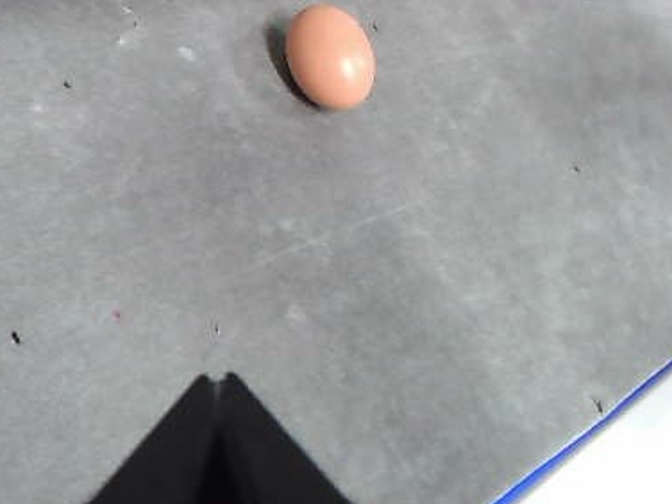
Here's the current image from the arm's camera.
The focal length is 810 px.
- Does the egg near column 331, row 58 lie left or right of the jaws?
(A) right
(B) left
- A
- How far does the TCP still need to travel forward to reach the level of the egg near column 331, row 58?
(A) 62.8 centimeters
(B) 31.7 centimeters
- B
